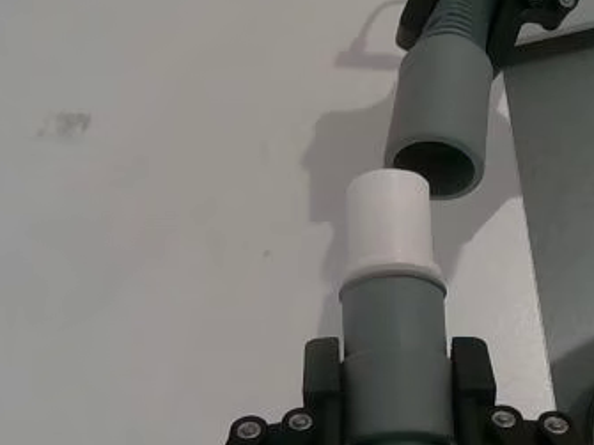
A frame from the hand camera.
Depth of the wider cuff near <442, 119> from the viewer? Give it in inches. Approximately 7.4 inches.
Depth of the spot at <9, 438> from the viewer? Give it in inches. Approximately 11.0 inches.
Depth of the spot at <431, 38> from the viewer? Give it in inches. Approximately 8.2 inches.
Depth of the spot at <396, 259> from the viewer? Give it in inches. Approximately 6.5 inches.
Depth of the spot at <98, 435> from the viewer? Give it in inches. Approximately 11.0 inches.
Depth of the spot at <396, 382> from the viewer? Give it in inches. Approximately 6.1 inches.
